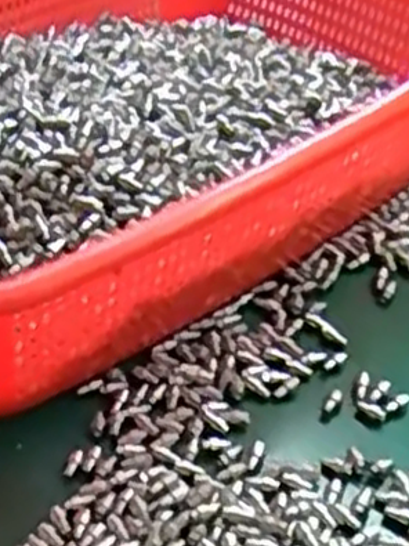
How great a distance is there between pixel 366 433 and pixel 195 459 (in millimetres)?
59

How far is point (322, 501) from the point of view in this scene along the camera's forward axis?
29.5 cm

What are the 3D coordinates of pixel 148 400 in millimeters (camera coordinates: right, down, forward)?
(-19, 43, 324)

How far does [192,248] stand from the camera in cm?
31.6

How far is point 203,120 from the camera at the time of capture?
39.1cm

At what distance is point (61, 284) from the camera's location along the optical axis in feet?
0.876

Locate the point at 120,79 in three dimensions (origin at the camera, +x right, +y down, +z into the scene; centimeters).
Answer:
(-3.5, -8.0, 40.7)

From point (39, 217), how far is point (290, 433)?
115 millimetres

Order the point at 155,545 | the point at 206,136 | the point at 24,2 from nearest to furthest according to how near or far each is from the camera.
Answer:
the point at 155,545
the point at 206,136
the point at 24,2

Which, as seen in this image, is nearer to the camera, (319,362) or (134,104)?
(319,362)

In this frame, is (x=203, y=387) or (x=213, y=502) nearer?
(x=213, y=502)

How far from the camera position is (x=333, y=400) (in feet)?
1.070

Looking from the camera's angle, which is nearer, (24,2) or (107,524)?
(107,524)

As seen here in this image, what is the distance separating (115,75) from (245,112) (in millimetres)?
57

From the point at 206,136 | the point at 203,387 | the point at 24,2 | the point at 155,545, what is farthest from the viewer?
the point at 24,2

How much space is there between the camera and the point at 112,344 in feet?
1.064

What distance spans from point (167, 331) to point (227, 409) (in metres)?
0.039

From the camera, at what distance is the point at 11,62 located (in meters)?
0.421

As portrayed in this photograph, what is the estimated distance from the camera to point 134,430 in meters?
0.313

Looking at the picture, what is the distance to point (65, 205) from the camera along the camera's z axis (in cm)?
34.4

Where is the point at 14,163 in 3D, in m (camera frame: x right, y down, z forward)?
(-0.069, -0.040, 0.347)

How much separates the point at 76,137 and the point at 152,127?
3.4cm

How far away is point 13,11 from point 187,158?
0.148 meters
